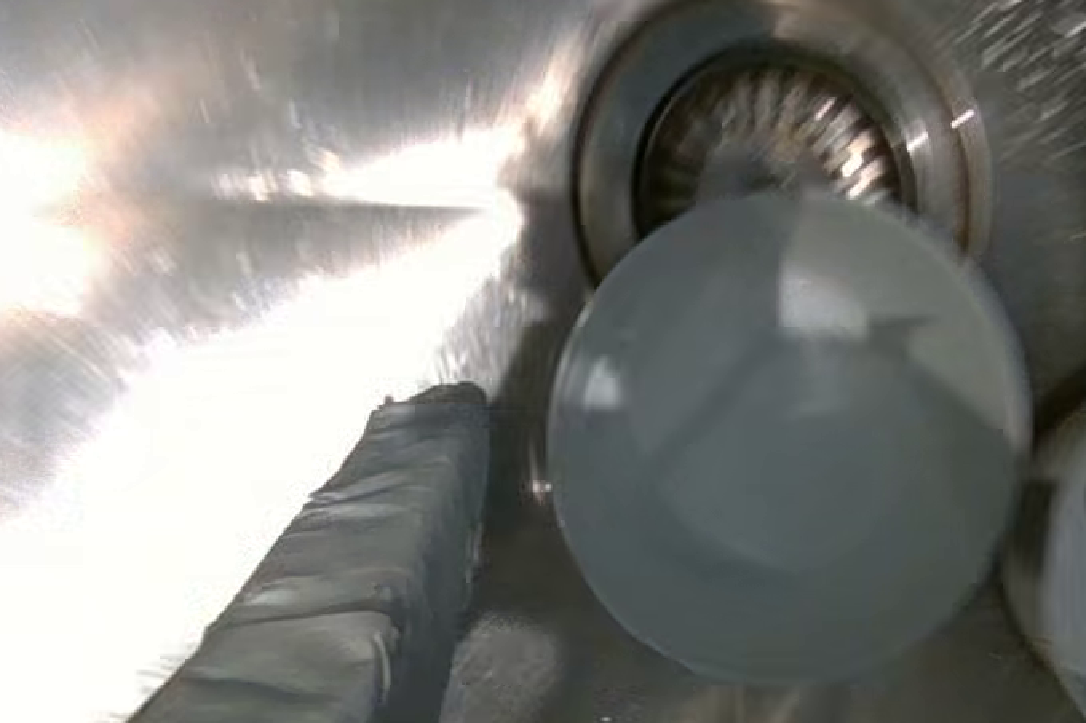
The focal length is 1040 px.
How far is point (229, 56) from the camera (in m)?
0.249
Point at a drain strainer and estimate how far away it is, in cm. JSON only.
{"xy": [764, 91], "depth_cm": 27.9}
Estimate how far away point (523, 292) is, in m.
0.275
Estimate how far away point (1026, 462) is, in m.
0.282
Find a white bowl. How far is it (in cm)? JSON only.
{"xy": [792, 391], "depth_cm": 28.6}
